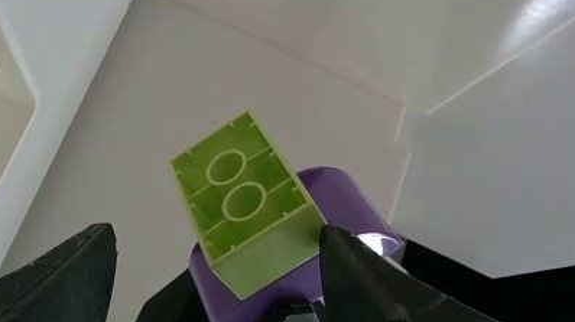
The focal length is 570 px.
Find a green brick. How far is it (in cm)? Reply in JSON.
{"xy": [259, 223], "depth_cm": 15.0}
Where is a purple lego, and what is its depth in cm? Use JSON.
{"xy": [236, 316], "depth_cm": 16.1}
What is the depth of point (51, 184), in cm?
83.2
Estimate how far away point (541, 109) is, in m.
0.868
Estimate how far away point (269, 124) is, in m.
0.928
